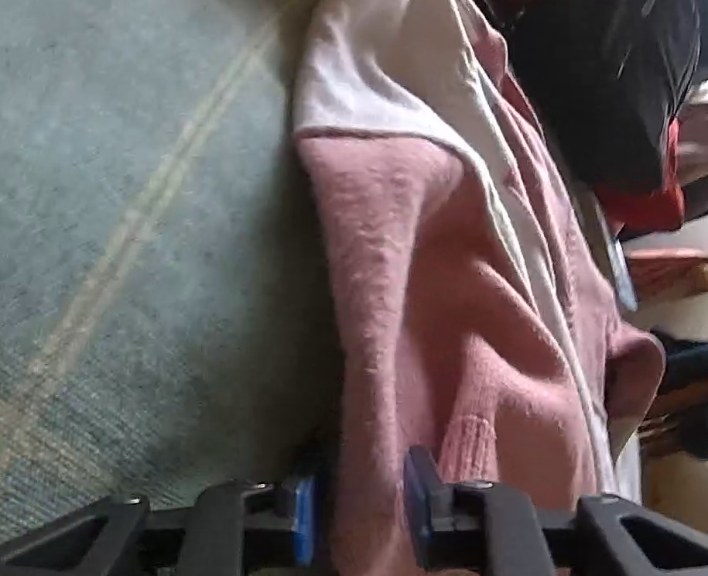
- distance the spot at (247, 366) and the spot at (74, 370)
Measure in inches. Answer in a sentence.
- As the crow flies, the spot at (247, 366) to the spot at (74, 370) is 1.9 in.
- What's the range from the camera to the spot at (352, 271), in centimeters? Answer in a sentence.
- From the viewpoint of this photo, the spot at (352, 271) is 15.0 cm away.
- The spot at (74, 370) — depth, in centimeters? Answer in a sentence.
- From the viewpoint of this photo, the spot at (74, 370) is 9.8 cm away.
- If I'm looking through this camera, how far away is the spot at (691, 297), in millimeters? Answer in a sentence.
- The distance between the lens and the spot at (691, 297) is 1999 mm.
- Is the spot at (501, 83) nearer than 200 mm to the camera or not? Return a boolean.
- false
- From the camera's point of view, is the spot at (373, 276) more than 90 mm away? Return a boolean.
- true
